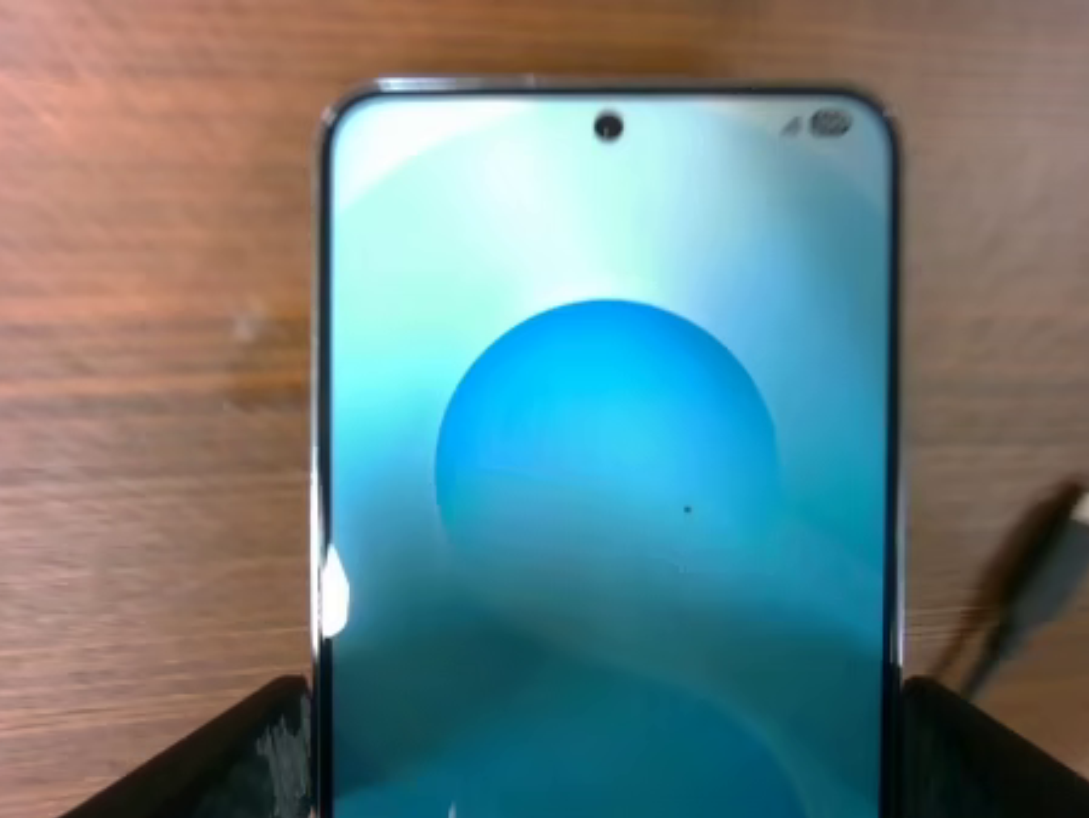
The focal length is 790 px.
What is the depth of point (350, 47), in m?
0.10
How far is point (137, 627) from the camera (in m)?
0.13
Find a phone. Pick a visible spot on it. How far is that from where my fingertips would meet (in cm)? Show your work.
Where the fingertips would meet: pixel (606, 718), depth ≈ 9.5 cm
Phone: pixel (607, 489), depth ≈ 9.2 cm
Forward = object depth - fingertip depth = 9.2 - 9.5 = -0.3 cm
Right of the fingertips ≈ 0.0 cm
Down from the fingertips ≈ -2.8 cm
Distance = √(forward² + right² + down²) = √((-0.3)² + 0.0² + (-2.8)²) = 2.8 cm
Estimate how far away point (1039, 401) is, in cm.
14.6
